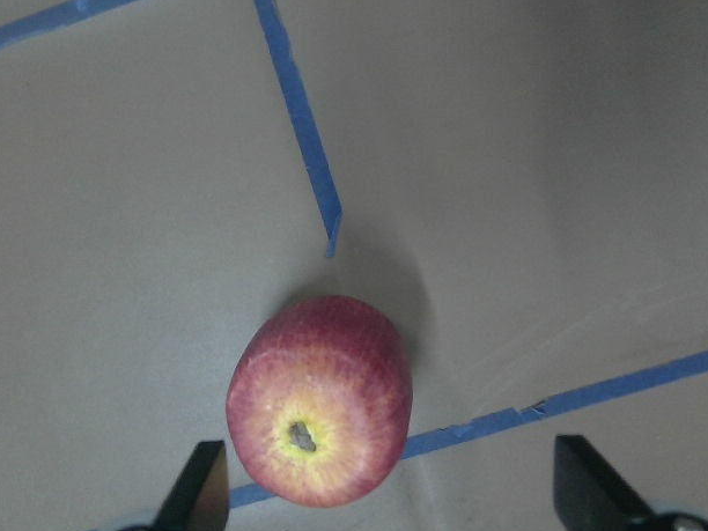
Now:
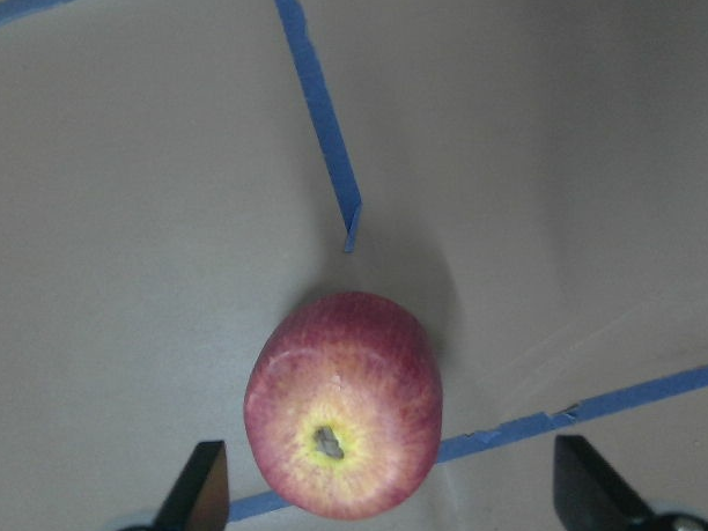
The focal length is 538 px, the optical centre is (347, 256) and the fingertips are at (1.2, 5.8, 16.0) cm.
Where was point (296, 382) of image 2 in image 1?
[272, 381]
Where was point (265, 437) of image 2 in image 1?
[244, 431]
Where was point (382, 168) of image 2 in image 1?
[361, 178]
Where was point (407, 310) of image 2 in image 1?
[382, 313]
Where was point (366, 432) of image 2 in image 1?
[335, 427]
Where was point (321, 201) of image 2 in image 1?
[303, 210]
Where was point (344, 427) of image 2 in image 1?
[315, 423]
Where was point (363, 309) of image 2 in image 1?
[337, 313]
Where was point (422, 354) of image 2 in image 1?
[390, 355]
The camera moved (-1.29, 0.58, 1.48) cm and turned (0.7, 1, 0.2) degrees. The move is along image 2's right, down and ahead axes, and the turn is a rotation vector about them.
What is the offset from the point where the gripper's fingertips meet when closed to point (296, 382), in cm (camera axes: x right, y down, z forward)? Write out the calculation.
Match in image 1: (272, 381)
Lens distortion: small
Without the rotation = (272, 381) rotated by (-0.7, -1, -0.2) degrees = (263, 389)
Disparity in x = 263 - 296 = -33 px
Pixels from centre = 263 - 347 = -84 px
Depth = (focal length · move right - pixels from centre · move ahead) / disparity = (538 · (-1.29) - (-84) · 1.48) / (-33) = (-694.02 - (-124.32)) / (-33) = -569.7 / (-33) = 17.3 cm
Right of the camera = (x - centre x) · depth / focal length = (296 - 347) · 17.3 / 538 = -1.6 cm
Down from the camera = (y - centre y) · depth / focal length = (382 - 256) · 17.3 / 538 = 4.1 cm
From the fingertips = (right, down, depth) - fingertips = (-1.6, 4.1, 17.3) - (1.2, 5.8, 16.0) = (-2.8, -1.7, 1.3) cm
Between the fingers? maybe
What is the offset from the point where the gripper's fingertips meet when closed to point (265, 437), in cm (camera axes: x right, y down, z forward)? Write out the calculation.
Match in image 1: (244, 431)
Lens distortion: small
Without the rotation = (244, 431) rotated by (-0.7, -1, -0.2) degrees = (234, 439)
Disparity in x = 234 - 265 = -31 px
Pixels from centre = 234 - 347 = -113 px
Depth = (focal length · move right - pixels from centre · move ahead) / disparity = (538 · (-1.29) - (-113) · 1.48) / (-31) = (-694.02 - (-167.24)) / (-31) = -526.78 / (-31) = 17.0 cm
Right of the camera = (x - centre x) · depth / focal length = (265 - 347) · 17.0 / 538 = -2.6 cm
Down from the camera = (y - centre y) · depth / focal length = (437 - 256) · 17.0 / 538 = 5.7 cm
From the fingertips = (right, down, depth) - fingertips = (-2.6, 5.7, 17.0) - (1.2, 5.8, 16.0) = (-3.8, -0.1, 1.0) cm
Between the fingers? maybe
